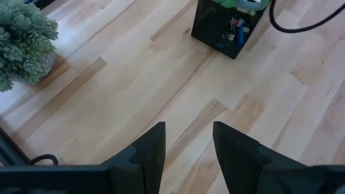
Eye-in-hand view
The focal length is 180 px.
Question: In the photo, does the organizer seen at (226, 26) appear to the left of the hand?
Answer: no

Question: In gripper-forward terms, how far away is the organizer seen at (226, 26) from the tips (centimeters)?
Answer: 30 cm in the pointing direction.

